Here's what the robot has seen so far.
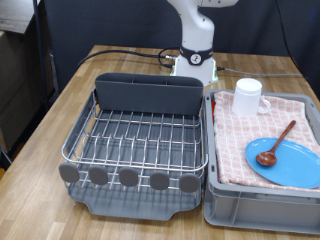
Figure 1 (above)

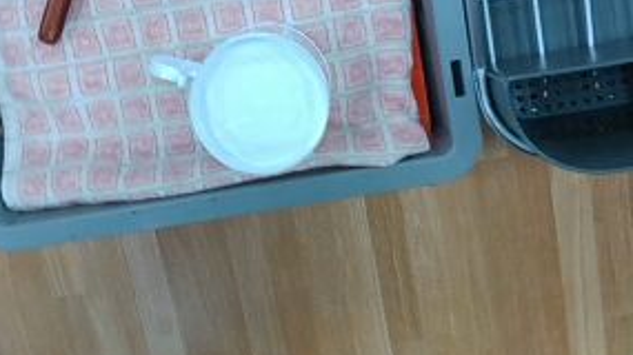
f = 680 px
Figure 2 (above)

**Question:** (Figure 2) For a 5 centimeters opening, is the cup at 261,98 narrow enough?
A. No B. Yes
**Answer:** A

